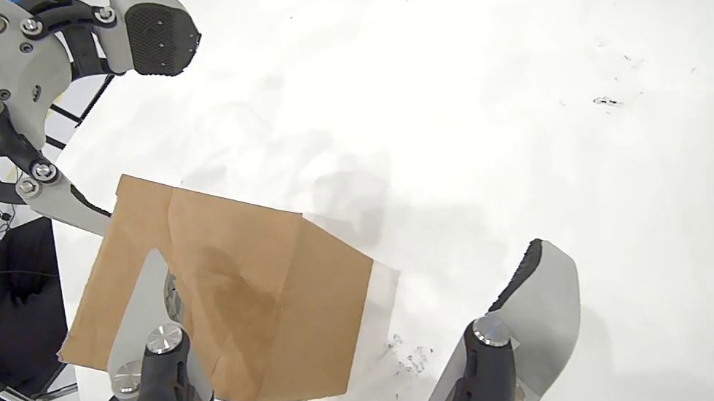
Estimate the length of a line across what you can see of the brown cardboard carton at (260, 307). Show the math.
Real size ≈ 14.5 cm
Edges: (94, 266), (384, 338)
Size in pixels = √((384 - 94)² + (338 - 266)²) = 299 px
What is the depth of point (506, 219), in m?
0.180
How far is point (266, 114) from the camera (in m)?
0.310
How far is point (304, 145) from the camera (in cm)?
27.4
